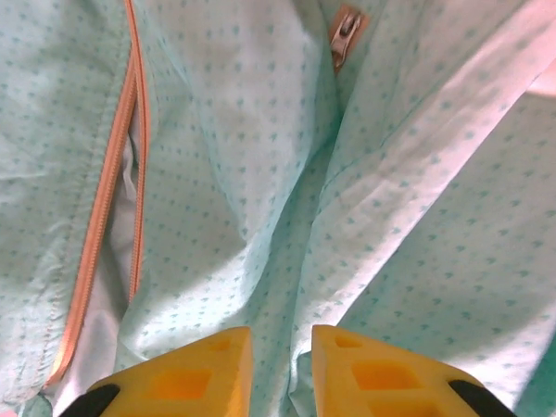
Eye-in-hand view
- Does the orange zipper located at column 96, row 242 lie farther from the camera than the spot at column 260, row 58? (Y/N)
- Y
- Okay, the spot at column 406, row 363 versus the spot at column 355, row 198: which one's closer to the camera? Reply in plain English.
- Of the spot at column 406, row 363 and the spot at column 355, row 198, the camera is closer to the spot at column 406, row 363.
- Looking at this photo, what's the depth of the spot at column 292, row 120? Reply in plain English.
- From the viewpoint of this photo, the spot at column 292, row 120 is 11.3 centimeters away.
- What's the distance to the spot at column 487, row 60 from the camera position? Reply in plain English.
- The depth of the spot at column 487, row 60 is 8.8 centimeters.
